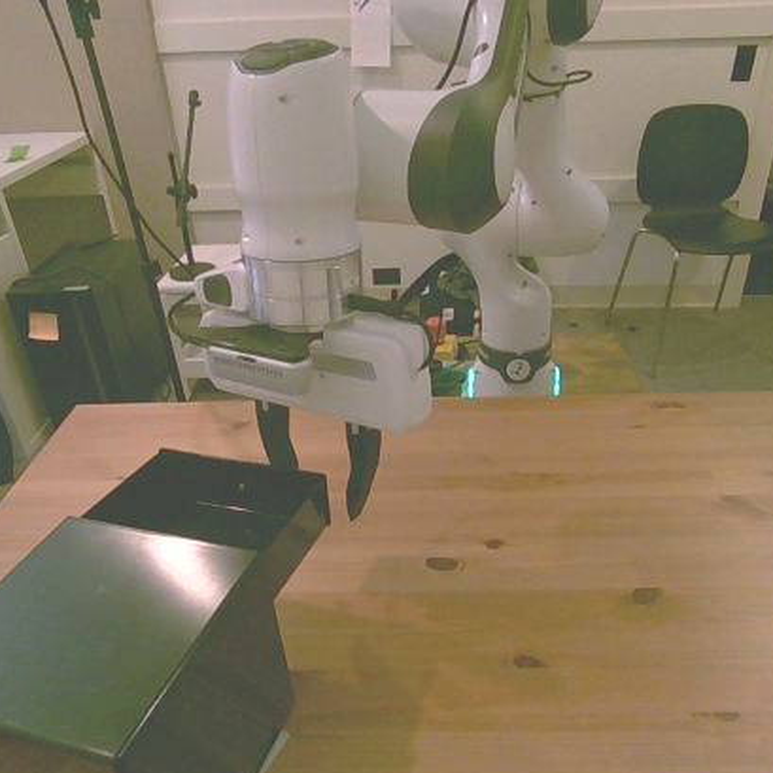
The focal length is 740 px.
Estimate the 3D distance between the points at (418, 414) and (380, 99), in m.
0.227
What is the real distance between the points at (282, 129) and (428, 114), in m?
0.109
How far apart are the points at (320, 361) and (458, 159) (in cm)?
17.1
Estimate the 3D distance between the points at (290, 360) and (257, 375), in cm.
3.7
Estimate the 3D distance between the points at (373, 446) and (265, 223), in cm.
18.2
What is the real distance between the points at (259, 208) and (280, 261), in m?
0.036
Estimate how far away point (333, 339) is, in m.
0.531
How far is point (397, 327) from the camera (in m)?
0.516
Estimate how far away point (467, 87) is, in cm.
52.8
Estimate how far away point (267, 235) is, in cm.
49.4
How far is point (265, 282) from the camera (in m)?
0.508
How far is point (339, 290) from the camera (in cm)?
51.5
